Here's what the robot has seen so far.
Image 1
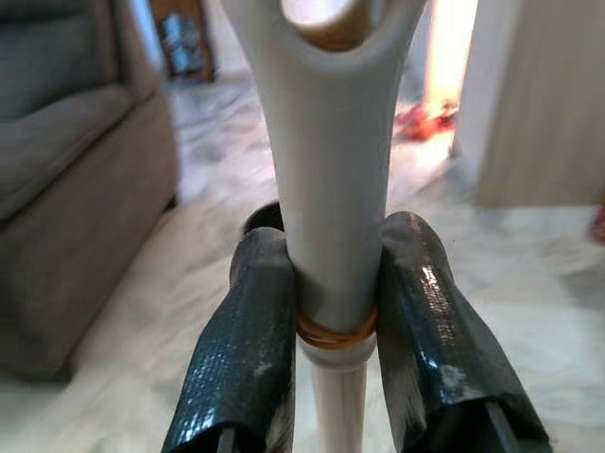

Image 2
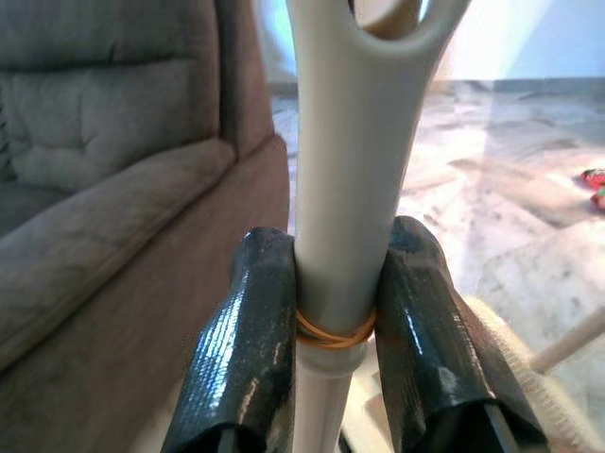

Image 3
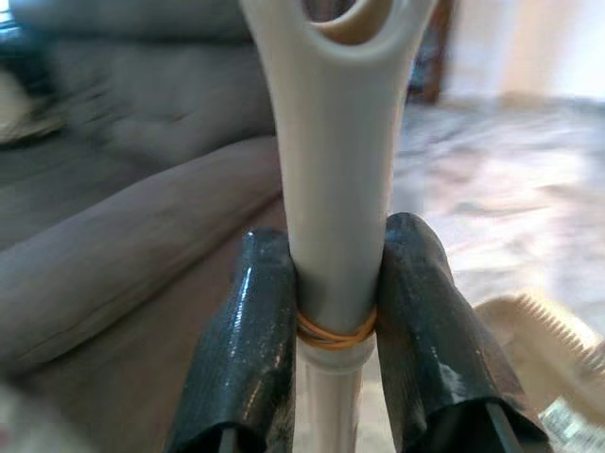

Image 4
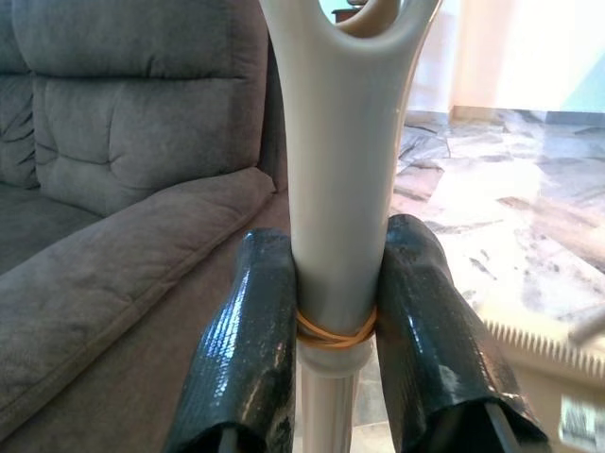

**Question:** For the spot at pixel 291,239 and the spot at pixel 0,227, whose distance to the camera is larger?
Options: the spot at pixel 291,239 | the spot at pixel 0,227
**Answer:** the spot at pixel 0,227

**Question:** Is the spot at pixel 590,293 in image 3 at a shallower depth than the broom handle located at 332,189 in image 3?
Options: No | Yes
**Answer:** No

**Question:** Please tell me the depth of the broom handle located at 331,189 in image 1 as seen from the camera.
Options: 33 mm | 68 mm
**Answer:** 68 mm

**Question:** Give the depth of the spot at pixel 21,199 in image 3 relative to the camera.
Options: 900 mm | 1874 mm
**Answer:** 900 mm

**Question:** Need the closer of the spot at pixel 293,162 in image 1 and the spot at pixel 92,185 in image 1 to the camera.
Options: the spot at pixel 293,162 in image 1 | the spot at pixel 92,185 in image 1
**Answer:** the spot at pixel 293,162 in image 1

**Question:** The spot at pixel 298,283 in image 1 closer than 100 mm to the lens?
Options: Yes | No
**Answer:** Yes

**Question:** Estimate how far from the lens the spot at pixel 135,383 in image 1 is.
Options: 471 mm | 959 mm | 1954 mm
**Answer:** 959 mm

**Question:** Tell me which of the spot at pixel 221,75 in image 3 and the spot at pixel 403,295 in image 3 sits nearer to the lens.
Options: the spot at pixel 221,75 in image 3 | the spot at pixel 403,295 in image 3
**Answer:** the spot at pixel 403,295 in image 3

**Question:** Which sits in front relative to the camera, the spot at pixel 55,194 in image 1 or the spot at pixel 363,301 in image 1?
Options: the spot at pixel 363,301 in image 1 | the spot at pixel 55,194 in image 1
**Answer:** the spot at pixel 363,301 in image 1

